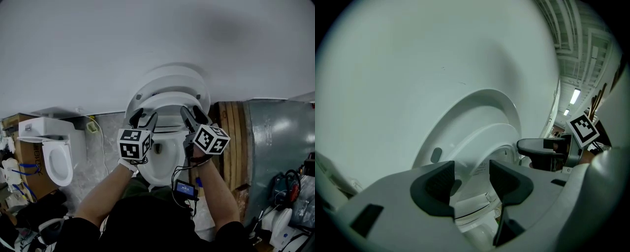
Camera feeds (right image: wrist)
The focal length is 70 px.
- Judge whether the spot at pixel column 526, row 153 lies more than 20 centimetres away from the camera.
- nope
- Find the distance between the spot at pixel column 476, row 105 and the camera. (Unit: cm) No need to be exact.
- The depth of the spot at pixel column 476, row 105 is 19 centimetres.
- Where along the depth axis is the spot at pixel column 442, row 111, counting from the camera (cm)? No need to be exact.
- The distance between the camera and the spot at pixel column 442, row 111 comes out to 16 centimetres.
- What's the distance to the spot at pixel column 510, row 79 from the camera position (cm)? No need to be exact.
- The spot at pixel column 510, row 79 is at a depth of 26 centimetres.
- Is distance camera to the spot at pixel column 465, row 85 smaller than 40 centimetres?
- yep
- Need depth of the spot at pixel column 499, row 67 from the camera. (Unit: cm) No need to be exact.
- The distance from the camera to the spot at pixel column 499, row 67 is 22 centimetres.
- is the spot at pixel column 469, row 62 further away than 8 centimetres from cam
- yep
